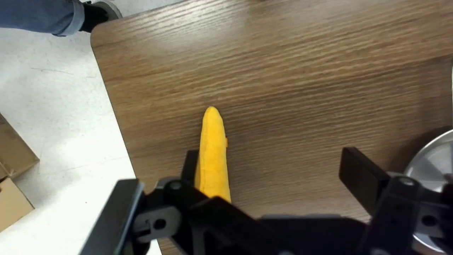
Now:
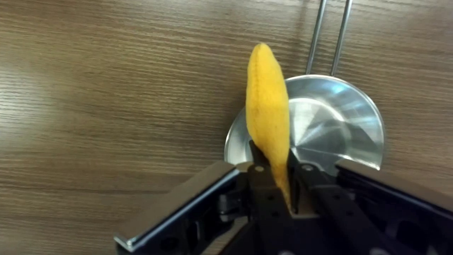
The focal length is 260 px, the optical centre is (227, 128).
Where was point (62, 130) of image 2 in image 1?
hidden
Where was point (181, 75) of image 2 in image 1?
[333, 158]
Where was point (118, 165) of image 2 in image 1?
hidden
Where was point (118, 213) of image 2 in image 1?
out of view
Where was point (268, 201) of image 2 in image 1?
on the gripper
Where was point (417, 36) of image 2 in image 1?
out of view
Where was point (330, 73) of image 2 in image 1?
out of view
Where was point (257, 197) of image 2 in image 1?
on the gripper
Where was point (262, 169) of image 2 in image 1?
on the gripper
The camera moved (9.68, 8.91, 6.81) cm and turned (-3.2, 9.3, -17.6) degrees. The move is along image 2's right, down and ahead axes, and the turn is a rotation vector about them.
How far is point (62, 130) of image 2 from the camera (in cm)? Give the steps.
Same point in image 1: hidden, so can't triangulate
Depth by eye: about 24.1 cm
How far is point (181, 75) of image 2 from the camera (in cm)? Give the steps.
Same point in image 1: (333, 158)
Lens distortion: small
Corrected for the turn = (333, 158) rotated by (3.2, -9.3, 17.6) degrees = (276, 165)
Parallax in x = 276 - 181 = 95 px
Pixels from centre = 276 - 227 = 49 px
Depth = (focal length * move right - pixels from centre * move ahead) / parallax = (260 * 9.68 - 49 * 6.81) / 95 = (2516.8 - 333.69) / 95 = 2183.11 / 95 = 23.0 cm
